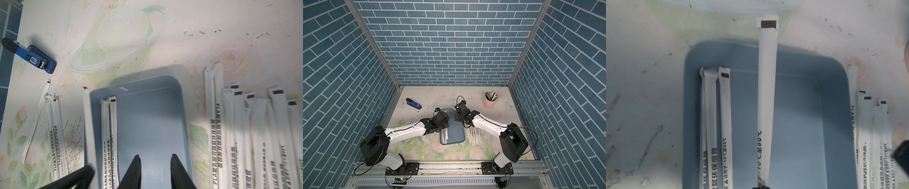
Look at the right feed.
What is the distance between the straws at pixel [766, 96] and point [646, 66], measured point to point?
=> around 13.0 cm
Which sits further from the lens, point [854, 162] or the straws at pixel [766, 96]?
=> point [854, 162]
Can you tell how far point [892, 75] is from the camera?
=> around 27.6 cm
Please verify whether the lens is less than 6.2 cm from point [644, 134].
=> no
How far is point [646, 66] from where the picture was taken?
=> around 14.9 cm
